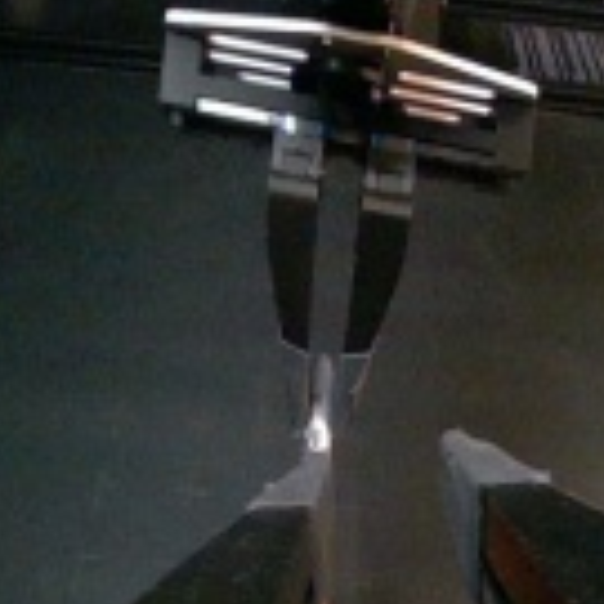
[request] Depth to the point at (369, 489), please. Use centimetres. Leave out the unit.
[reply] 41.3
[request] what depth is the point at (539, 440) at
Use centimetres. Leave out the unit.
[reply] 44.0
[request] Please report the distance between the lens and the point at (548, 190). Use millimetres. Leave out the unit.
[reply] 614
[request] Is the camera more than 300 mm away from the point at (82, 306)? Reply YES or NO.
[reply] YES
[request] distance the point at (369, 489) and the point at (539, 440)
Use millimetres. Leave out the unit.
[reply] 118
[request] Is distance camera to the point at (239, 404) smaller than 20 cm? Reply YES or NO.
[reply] NO
